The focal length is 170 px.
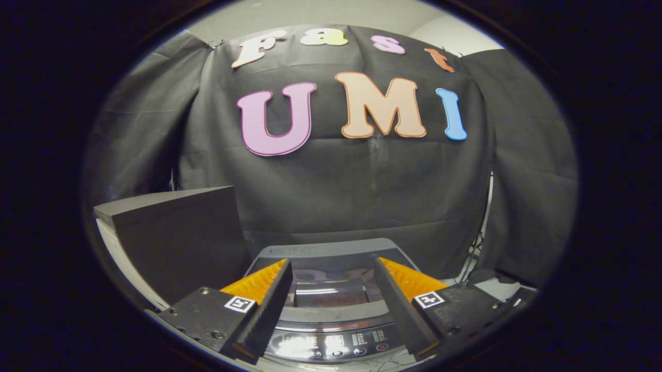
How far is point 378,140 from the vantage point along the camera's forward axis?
54.5cm

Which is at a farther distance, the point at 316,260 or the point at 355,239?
the point at 355,239

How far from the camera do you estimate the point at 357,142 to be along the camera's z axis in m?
0.541

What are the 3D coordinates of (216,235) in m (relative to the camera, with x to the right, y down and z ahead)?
(-0.226, 0.094, 0.256)

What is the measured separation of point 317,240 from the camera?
621 millimetres

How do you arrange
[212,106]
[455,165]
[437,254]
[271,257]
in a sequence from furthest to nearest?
[437,254] → [455,165] → [212,106] → [271,257]

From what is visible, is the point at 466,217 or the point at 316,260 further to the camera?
the point at 466,217

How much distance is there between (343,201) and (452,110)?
67.7 cm

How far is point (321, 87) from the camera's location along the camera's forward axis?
478mm

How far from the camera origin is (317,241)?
62.3cm

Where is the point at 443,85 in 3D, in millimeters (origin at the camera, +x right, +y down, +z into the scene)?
(506, -577, 502)

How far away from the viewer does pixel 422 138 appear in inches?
21.93

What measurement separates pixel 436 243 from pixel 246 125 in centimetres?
98.1

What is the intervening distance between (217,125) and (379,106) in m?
0.615

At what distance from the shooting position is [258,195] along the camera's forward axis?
0.566 m

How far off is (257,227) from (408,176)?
613 millimetres

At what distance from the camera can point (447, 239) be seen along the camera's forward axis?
2.196ft

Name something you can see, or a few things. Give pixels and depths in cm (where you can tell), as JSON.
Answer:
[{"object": "small square black-and-white marker tag", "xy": [240, 303]}, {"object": "grey top-loading washing machine", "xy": [331, 253], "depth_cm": 41.3}, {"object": "dark grey block-shaped box", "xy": [176, 232]}]
